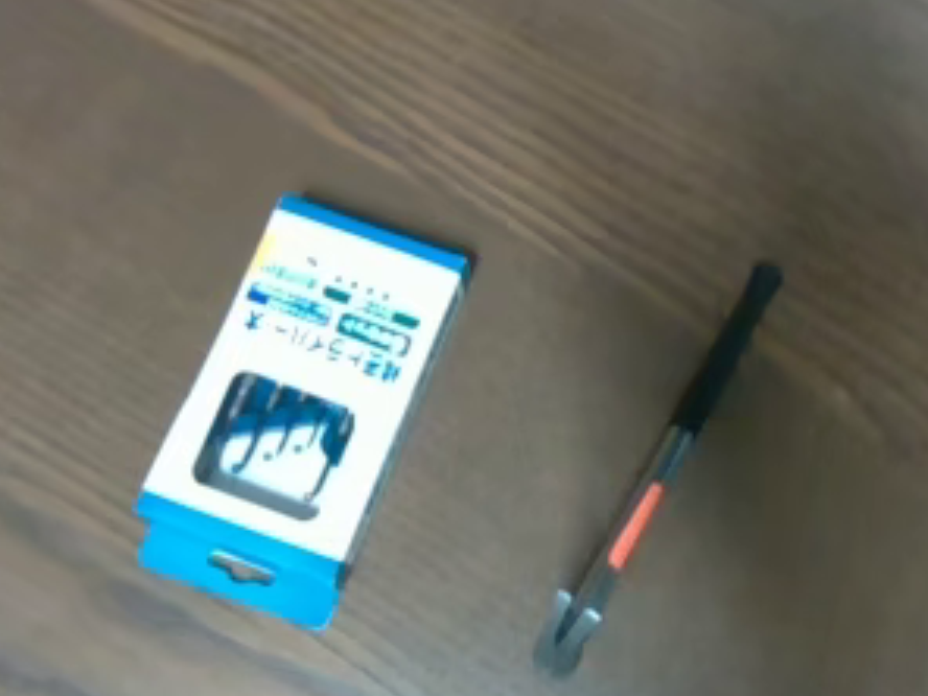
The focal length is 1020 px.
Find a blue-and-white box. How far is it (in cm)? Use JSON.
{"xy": [264, 487], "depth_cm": 37.5}
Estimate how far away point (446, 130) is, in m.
0.430
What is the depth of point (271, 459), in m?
0.377
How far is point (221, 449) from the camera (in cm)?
37.3
